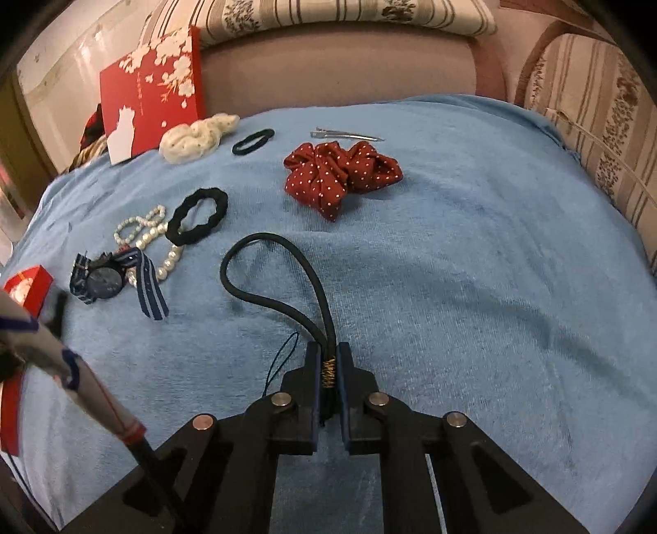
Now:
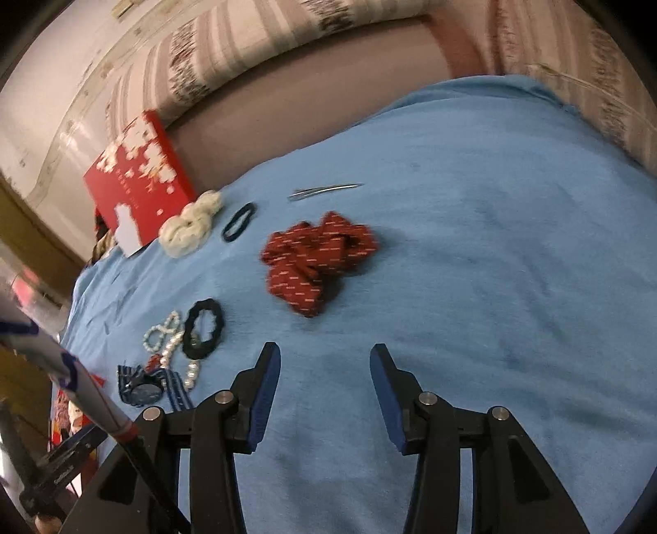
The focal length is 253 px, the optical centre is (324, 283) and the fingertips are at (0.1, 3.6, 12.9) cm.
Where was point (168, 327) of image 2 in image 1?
[150, 219]
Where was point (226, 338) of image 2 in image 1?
[224, 228]
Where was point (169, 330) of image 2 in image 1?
[150, 222]
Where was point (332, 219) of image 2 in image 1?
[364, 146]
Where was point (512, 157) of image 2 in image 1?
[518, 162]
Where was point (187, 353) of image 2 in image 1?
[171, 238]
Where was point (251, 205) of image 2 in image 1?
[270, 131]
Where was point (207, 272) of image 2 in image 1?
[212, 170]
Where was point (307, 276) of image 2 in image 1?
[338, 177]
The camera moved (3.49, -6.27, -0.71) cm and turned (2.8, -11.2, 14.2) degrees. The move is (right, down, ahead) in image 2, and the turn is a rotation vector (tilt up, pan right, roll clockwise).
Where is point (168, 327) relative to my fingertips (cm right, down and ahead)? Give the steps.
In image 1: (150, 219)
Lens distortion: too large to triangulate
Depth ≈ 24.6 cm
Right of the camera ≈ -17.7 cm
Down from the camera ≈ 5.0 cm
Offset = (right, down, depth) - fingertips = (-17.7, 5.0, 24.6) - (0.1, 3.6, 12.9) = (-17.8, 1.4, 11.7) cm
If I closed now, would that point be between the fingertips? no
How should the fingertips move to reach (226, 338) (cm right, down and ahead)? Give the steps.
In image 1: (224, 228)
Lens distortion: small
Without the rotation = (224, 228) rotated by (-2.8, 11.2, -14.2) degrees = (270, 262)
Parallax in y = 262 - 338 = -76 px
Pixels from centre = 262 - 283 = -21 px
Depth = (focal length · move down - pixels from centre · move ahead) / parallax = (253 · (-6.27) - (-21) · (-0.71)) / (-76) = (-1586.31 - 14.91) / (-76) = -1601.22 / (-76) = 21.1 cm
Right of the camera ≈ -8.7 cm
Down from the camera ≈ 4.9 cm
Offset = (right, down, depth) - fingertips = (-8.7, 4.9, 21.1) - (0.1, 3.6, 12.9) = (-8.8, 1.3, 8.2) cm
If I closed now, would that point be between the fingertips? no
